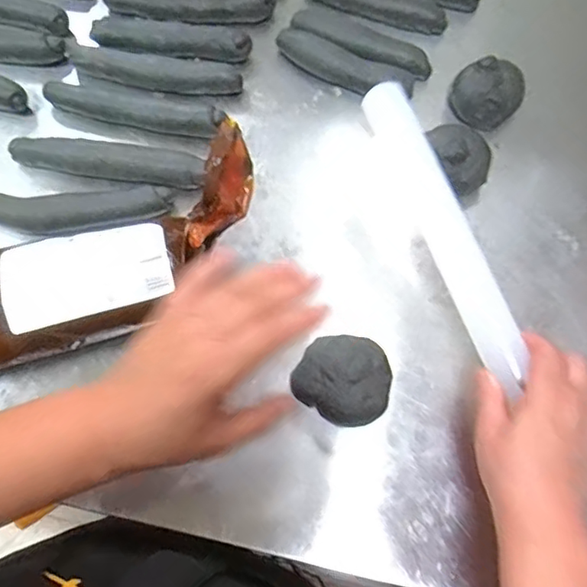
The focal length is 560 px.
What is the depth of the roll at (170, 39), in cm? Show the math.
Opposite edges: (91, 29), (251, 47)
True size ≈ 15.6 cm
Size in the image = √((251 − 91)² + (47 − 29)²) = 161 px
Distance from the camera = focal length × true size / size in the image = 560 × 15.6 / 161 = 54.3 cm
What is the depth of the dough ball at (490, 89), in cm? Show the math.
Opposite edges: (514, 64), (459, 119)
True size ≈ 7.1 cm
Size in the image = √((514 − 459)² + (119 − 64)²) = 78 px
Distance from the camera = focal length × true size / size in the image = 560 × 7.1 / 78 = 51.0 cm
